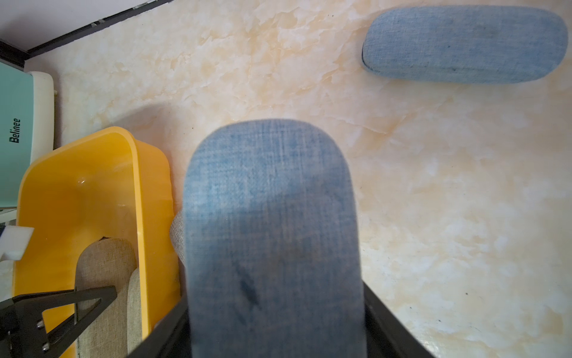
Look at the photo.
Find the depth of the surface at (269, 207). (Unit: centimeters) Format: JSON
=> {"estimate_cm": 6.8}
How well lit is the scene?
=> The scene is well lit, with soft light and some gentle shadows.
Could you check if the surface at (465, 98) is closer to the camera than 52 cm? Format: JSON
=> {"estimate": true}
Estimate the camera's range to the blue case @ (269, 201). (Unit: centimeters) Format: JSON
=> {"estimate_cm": 6.8}
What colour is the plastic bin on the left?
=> Yellow-orange
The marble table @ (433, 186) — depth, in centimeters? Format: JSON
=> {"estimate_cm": 21.4}
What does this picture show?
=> A gripper holds a rounded, fabric-covered case above a marble-patterned surface, with a similar case lying at the top right and a plastic bin holding more cases on the left.
